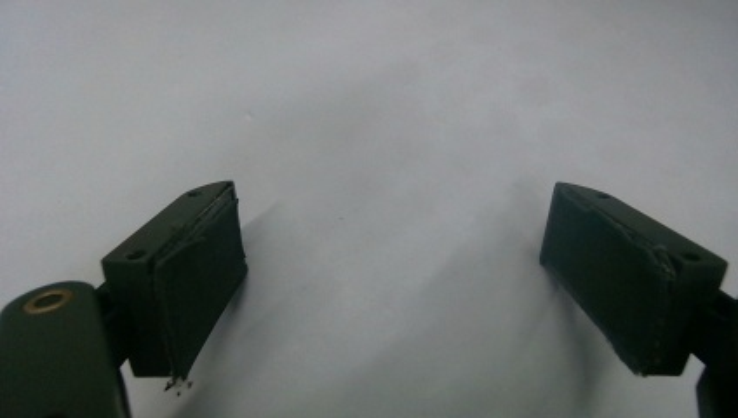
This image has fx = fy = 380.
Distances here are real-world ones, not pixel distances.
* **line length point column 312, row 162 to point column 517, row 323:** 7.3 centimeters.
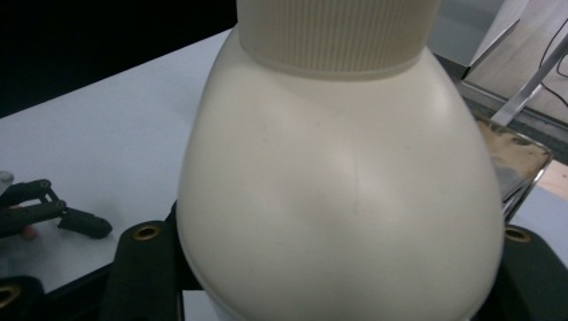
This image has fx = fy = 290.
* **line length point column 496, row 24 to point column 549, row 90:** 44.0 centimeters.
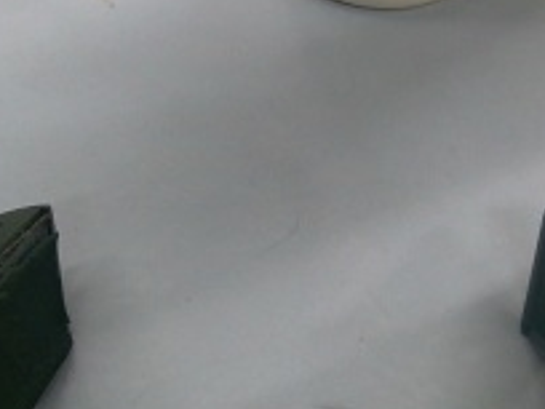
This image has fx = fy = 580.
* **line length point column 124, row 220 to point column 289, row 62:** 5.1 centimeters.
